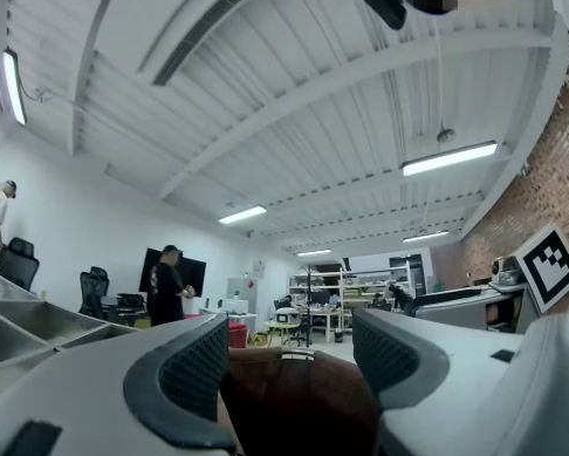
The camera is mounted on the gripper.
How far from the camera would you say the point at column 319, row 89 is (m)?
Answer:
I'd say 1.254m.
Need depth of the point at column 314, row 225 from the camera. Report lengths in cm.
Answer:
The depth is 465.2cm.
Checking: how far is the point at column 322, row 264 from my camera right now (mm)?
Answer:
Its depth is about 5590mm.
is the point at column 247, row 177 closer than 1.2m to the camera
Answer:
nope
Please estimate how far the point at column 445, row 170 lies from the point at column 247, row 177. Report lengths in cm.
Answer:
Approximately 326.5cm.
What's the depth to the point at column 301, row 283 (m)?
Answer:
The depth is 5.048m.
